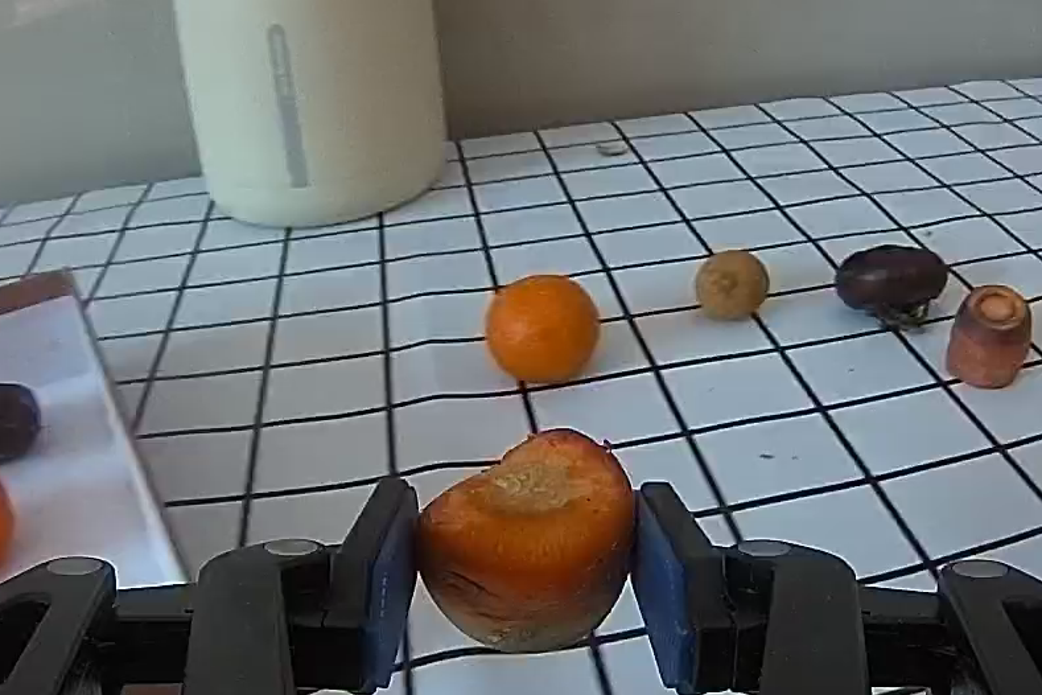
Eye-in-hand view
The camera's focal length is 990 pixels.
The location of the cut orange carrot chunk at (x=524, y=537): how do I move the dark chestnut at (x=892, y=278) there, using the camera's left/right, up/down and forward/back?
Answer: left: 13.9 cm, down: 3.5 cm and back: 22.1 cm
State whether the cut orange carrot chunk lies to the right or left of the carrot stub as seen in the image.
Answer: left
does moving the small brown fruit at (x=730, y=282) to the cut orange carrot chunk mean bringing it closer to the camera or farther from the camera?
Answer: closer
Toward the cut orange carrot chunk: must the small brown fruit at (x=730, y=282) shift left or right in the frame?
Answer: left
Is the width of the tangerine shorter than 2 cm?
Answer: no
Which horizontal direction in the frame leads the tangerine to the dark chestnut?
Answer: right
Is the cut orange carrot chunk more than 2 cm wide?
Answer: yes
